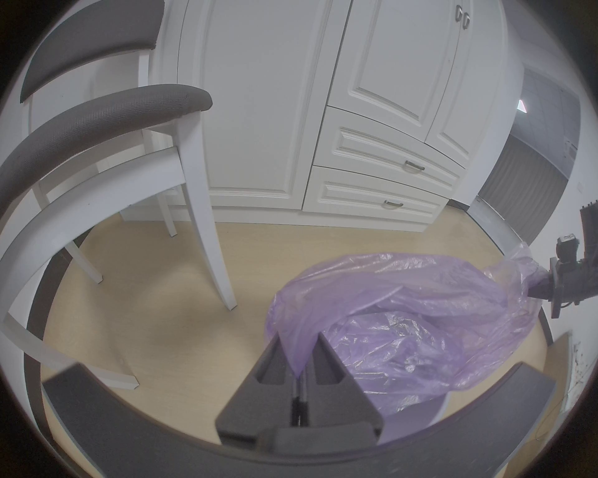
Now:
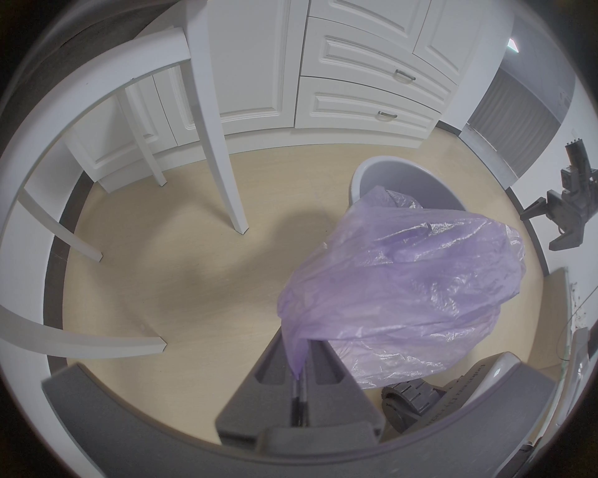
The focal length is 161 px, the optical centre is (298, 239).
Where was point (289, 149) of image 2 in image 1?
[294, 228]
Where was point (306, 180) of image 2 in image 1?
[302, 265]
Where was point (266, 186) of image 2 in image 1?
[263, 265]
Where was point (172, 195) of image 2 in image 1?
[177, 250]
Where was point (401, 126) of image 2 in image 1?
[406, 213]
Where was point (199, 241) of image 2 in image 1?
[189, 304]
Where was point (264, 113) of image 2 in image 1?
[275, 194]
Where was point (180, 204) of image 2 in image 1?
[182, 261]
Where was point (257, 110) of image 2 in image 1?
[269, 190]
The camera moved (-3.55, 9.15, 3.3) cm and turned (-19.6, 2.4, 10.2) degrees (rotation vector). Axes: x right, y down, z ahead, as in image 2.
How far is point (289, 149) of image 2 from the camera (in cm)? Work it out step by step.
In image 1: (294, 228)
Lens distortion: too large to triangulate
Depth ≈ 57.1 cm
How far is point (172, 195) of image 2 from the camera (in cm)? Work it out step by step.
In image 1: (177, 250)
Lens distortion: too large to triangulate
Depth ≈ 42.2 cm
